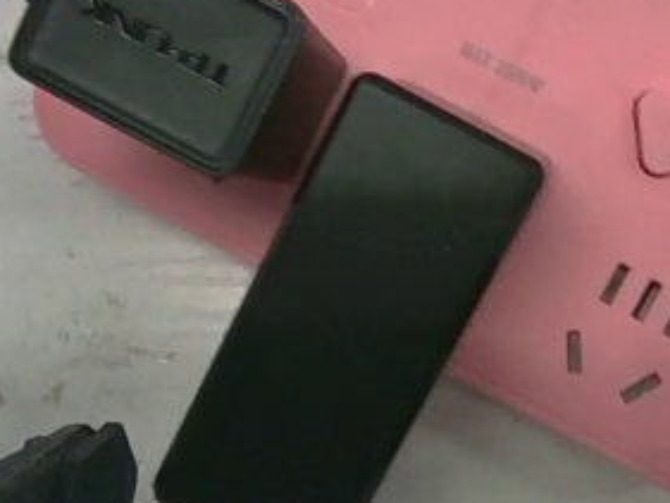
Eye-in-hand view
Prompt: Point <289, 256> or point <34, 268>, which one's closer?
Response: point <289, 256>

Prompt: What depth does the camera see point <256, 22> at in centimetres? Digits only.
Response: 14.0

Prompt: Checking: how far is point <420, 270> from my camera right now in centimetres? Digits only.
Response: 13.9

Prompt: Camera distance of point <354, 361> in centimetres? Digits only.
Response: 14.2

